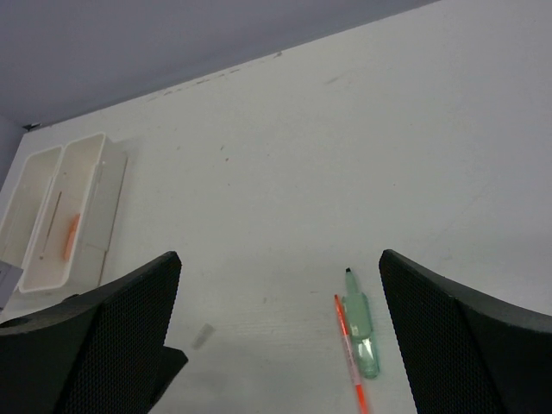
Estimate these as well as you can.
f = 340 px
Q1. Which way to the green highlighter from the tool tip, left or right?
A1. I'm going with right.

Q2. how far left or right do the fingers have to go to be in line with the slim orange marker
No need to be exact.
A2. 7 centimetres right or so.

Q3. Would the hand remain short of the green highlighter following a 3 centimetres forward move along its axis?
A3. Yep.

